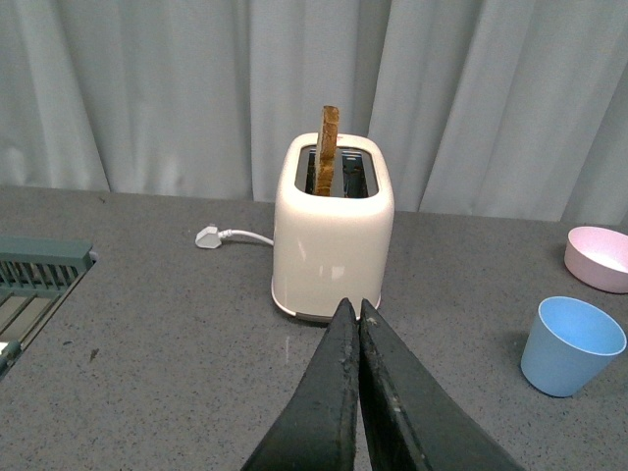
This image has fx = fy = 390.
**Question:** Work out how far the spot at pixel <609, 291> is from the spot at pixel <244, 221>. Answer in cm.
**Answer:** 56cm.

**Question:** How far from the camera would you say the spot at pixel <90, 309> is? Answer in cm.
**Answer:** 48cm.

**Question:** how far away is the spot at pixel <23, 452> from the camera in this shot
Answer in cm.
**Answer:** 33cm.

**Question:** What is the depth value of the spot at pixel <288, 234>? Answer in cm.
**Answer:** 41cm.

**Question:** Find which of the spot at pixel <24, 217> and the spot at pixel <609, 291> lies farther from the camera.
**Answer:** The spot at pixel <24, 217>.

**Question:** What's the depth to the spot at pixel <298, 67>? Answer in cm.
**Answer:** 59cm.

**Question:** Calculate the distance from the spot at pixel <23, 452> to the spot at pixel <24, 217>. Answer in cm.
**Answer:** 45cm.

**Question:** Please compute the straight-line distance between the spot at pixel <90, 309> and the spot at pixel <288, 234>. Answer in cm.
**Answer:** 27cm.

